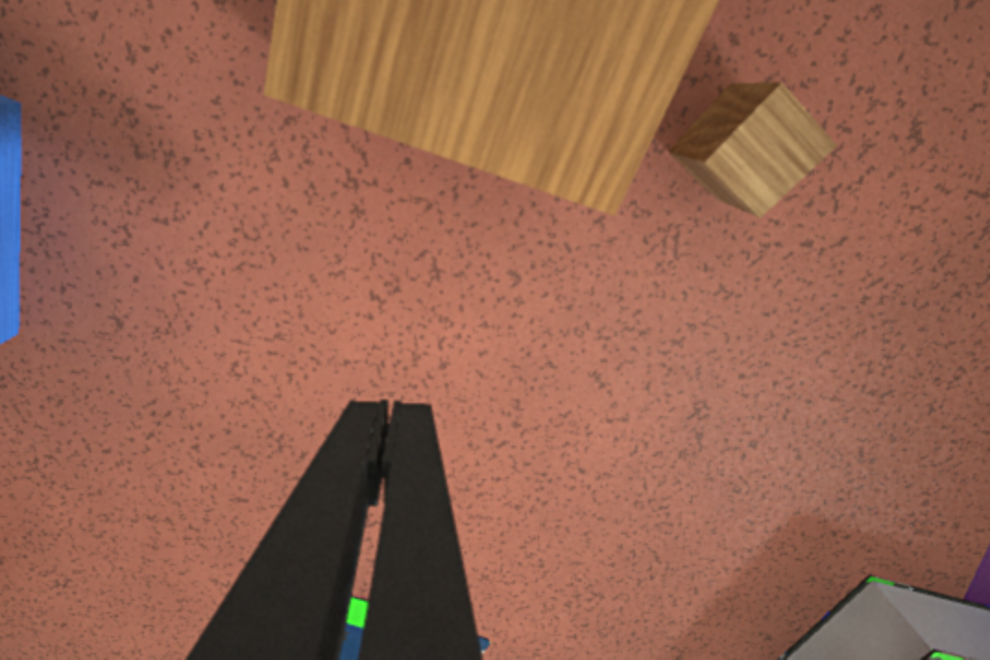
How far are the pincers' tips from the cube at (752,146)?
roughly 8.9 centimetres
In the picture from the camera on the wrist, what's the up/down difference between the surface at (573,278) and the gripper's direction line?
1.9 centimetres up
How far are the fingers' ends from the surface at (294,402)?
roughly 5.1 centimetres
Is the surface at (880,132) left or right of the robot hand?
right
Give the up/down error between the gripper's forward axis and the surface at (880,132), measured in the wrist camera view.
5.3 centimetres up
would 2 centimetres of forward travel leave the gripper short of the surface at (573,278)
yes
